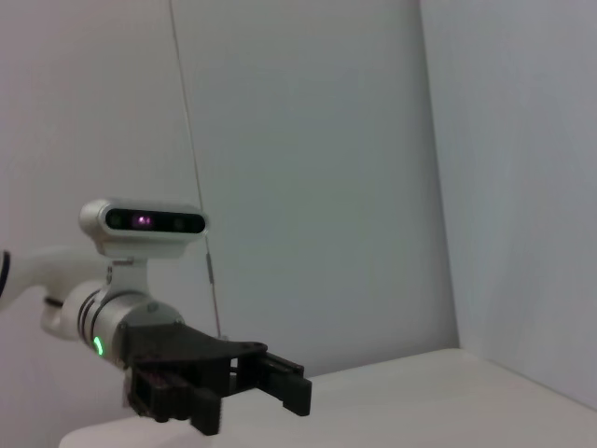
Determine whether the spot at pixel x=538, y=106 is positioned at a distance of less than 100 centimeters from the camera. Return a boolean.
True

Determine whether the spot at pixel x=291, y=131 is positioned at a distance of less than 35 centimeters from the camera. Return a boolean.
False

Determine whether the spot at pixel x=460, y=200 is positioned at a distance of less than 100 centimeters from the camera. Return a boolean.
True

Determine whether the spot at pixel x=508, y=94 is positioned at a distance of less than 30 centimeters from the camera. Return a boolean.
False

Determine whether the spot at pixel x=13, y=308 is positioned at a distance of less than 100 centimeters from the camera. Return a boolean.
True

